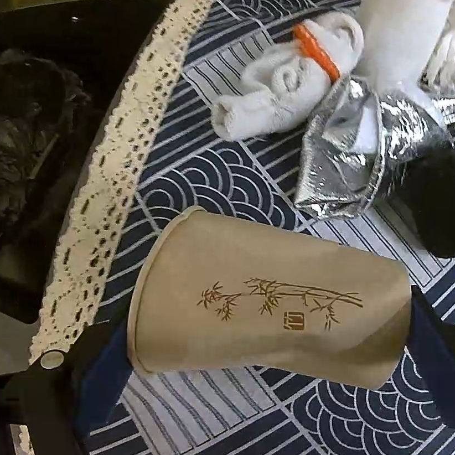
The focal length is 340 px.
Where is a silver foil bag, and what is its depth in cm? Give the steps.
Position in the image: (354, 158)
Endpoints: (364, 212), (392, 90)
Size in the image = √((392 - 364)² + (212 - 90)²) = 125 px
Actual size ≈ 6.9 cm
Distance = focal length × actual size / size in the image = 340 × 6.9 / 125 = 18.8 cm
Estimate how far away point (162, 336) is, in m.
0.092
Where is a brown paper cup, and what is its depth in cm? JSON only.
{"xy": [265, 301], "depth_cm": 10.1}
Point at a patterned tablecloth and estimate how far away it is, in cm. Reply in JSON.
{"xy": [387, 412], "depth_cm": 15.8}
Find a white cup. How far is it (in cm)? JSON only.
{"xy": [404, 19], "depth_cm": 18.3}
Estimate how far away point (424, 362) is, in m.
0.088
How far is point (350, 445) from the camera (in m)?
0.148
